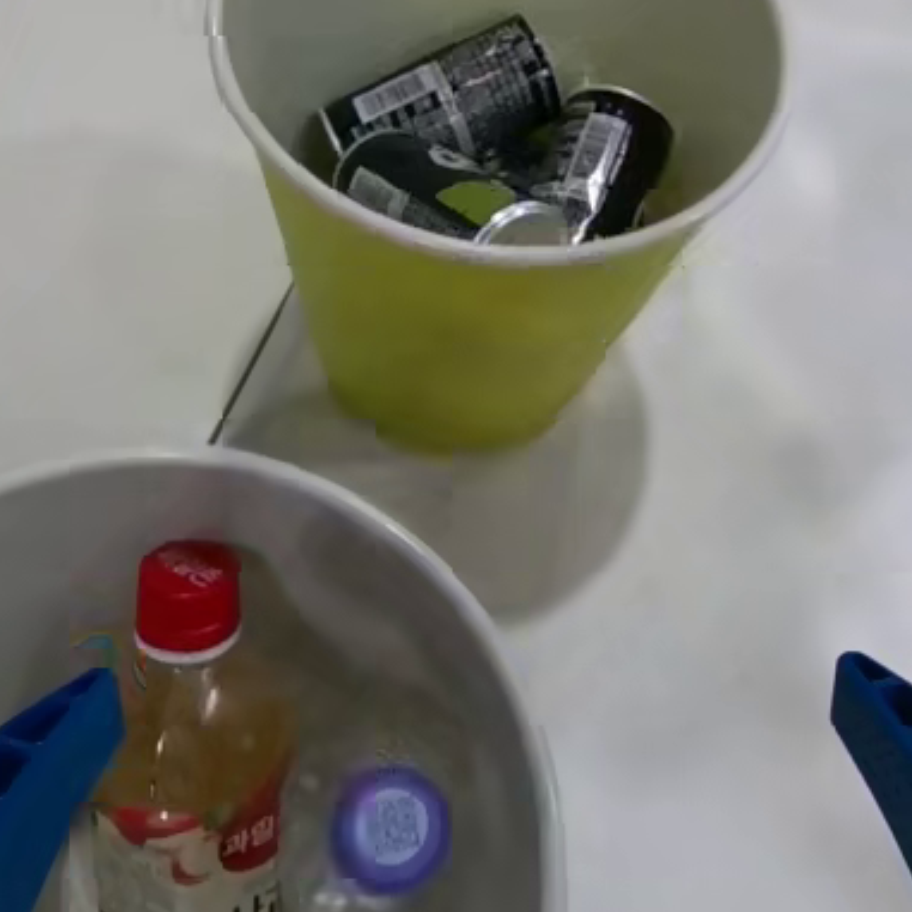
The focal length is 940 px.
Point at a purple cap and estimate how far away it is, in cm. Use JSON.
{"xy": [386, 827], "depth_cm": 23.9}
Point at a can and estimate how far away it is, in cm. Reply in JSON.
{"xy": [518, 221], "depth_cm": 33.0}
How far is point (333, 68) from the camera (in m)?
0.422
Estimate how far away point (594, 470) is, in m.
0.508
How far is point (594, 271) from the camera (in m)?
0.303
